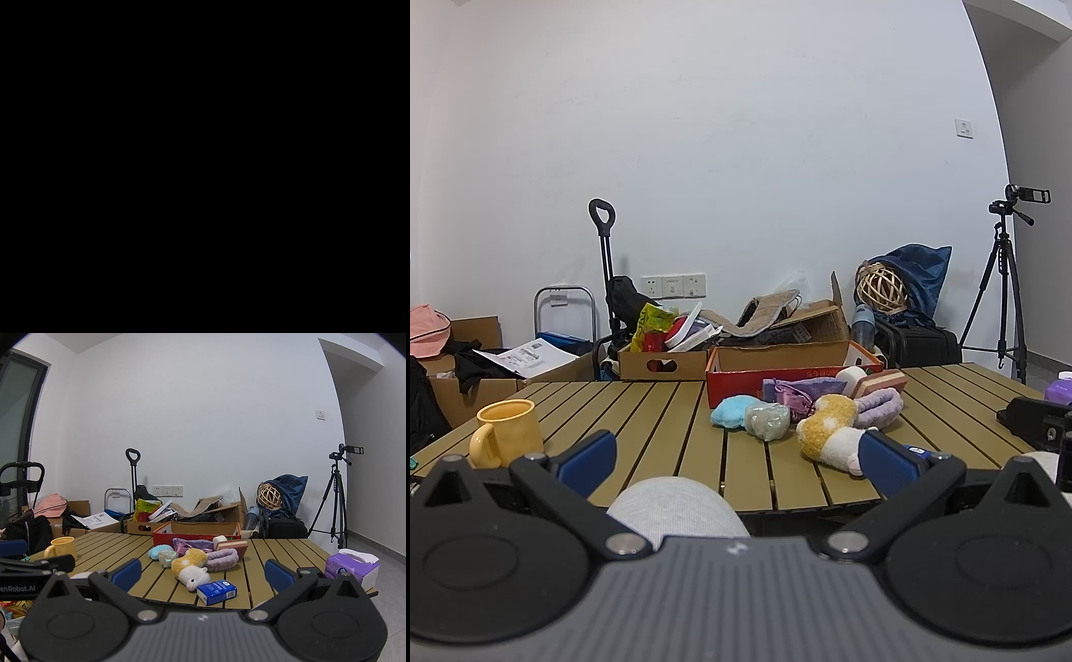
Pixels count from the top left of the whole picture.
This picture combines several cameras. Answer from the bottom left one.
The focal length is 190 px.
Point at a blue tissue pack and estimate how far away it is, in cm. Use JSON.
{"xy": [217, 591], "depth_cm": 36.5}
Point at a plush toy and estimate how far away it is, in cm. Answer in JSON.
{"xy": [190, 566], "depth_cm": 43.9}
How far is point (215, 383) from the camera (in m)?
1.27
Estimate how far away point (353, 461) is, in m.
1.89
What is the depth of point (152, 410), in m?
1.38
